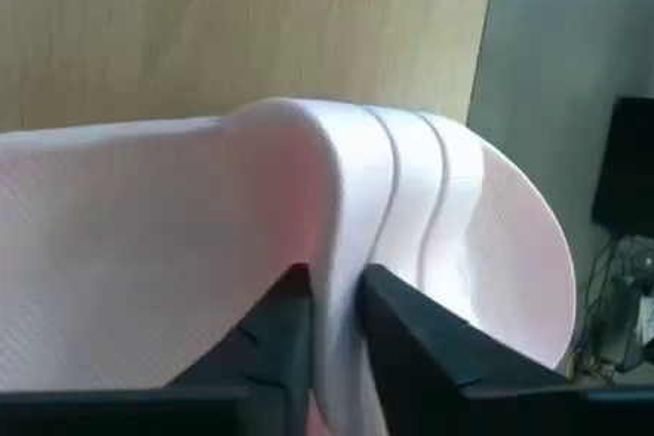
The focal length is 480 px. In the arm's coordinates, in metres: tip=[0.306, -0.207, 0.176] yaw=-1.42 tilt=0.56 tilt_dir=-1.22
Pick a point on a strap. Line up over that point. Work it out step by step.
Strap: pixel (334, 220)
Going straight down, the gripper lands at: (285, 248)
Error right in the picture ≈ -0.004 m
Error up in the picture ≈ 0.016 m
Picture right, in the arm's axes = (cos(yaw), sin(yaw)) = (cos(-1.42), sin(-1.42)) = (0.150, -0.989)
Picture up, in the arm's axes = (-sin(yaw), cos(yaw)) = (0.989, 0.150)
Move = error right × picture right + error up × picture up = -0.004 × (0.150, -0.989) + 0.016 × (0.989, 0.150) = (0.015, 0.006) m
New position = tip + move = (0.306, -0.207) + (0.015, 0.006) = (0.321, -0.201) m
Distance to move = √(0.015² + 0.006²) = 0.016 m
Lined up before moving (within 0.02 m)? 0.016 < 0.02, so yes
